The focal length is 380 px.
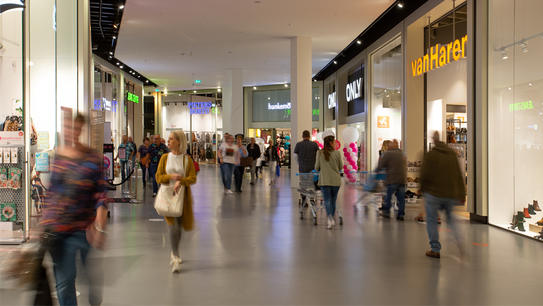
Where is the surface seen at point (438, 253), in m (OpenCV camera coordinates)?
(2.02, 1.22, 4.64)

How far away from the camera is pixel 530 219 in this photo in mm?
5996

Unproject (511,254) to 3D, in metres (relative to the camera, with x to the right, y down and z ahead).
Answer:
(3.04, 1.29, 4.85)

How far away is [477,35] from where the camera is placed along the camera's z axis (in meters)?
6.96

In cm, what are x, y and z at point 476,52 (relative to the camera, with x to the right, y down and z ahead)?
(376, -184, 701)

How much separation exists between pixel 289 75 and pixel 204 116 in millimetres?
9460

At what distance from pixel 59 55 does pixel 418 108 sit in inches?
343

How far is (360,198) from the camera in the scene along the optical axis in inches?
323

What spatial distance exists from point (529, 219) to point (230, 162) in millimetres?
6953

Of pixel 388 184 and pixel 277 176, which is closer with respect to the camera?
pixel 388 184

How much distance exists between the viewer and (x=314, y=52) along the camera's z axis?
51.5 feet

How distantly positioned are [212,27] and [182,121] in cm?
1771

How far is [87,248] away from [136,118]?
22667mm

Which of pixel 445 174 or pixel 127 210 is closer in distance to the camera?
pixel 445 174

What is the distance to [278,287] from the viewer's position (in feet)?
11.9

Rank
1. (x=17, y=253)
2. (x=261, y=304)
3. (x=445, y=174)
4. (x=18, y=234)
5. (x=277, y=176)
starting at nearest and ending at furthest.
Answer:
(x=17, y=253)
(x=261, y=304)
(x=445, y=174)
(x=18, y=234)
(x=277, y=176)

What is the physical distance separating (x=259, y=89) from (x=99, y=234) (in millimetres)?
23259

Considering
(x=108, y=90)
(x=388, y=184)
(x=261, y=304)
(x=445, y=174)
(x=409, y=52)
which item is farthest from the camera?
(x=108, y=90)

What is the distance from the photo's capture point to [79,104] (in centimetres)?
619

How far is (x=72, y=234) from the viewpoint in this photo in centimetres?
241

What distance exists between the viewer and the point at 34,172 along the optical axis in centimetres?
665

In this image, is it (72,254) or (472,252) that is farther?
(472,252)

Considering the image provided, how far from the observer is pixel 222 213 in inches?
299
